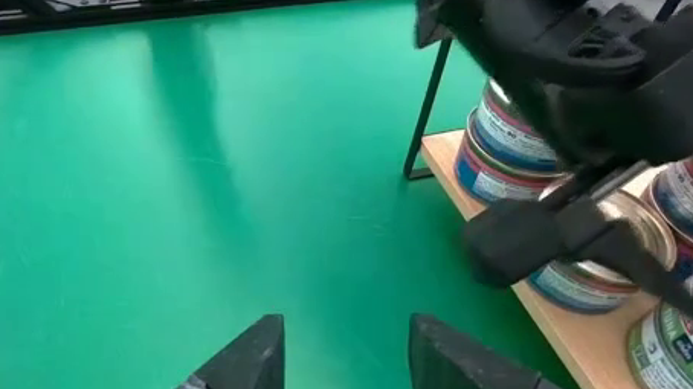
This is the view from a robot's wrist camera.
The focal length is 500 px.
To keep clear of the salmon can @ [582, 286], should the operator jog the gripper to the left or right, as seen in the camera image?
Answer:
left
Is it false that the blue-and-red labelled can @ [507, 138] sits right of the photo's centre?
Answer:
no
